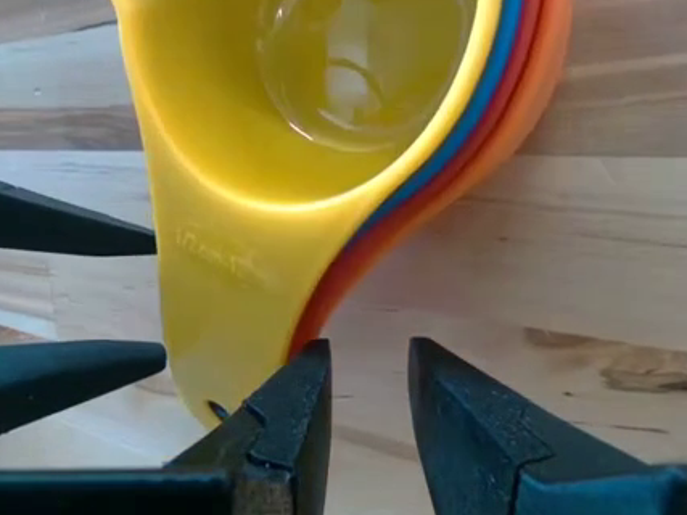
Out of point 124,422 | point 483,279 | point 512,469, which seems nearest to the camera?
point 512,469

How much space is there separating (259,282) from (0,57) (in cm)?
19.9

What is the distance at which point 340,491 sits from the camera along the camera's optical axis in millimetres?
179

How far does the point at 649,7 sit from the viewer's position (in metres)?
0.12

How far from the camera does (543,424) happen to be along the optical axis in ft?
0.23

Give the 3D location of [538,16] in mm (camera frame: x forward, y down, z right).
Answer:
(81, -37, 30)

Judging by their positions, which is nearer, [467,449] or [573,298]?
[467,449]

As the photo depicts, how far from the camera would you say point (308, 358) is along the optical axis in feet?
0.30

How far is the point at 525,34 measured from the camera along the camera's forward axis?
0.261ft

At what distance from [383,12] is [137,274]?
137 mm

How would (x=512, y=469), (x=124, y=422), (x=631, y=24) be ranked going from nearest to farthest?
(x=512, y=469) < (x=631, y=24) < (x=124, y=422)

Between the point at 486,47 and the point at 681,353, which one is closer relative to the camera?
the point at 486,47

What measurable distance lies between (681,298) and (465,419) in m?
0.08

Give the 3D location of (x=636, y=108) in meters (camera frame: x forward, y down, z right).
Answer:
(0.119, -0.033, 0.066)

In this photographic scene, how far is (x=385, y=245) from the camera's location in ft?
0.31

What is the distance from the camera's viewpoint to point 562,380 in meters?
0.14

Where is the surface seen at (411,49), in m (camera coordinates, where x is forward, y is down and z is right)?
(0.127, -0.050, 0.016)

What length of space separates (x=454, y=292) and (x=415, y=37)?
0.220 ft

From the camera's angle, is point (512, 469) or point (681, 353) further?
point (681, 353)

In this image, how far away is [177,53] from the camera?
10.8 centimetres

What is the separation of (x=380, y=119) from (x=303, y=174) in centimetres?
3.2

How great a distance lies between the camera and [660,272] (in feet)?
0.41
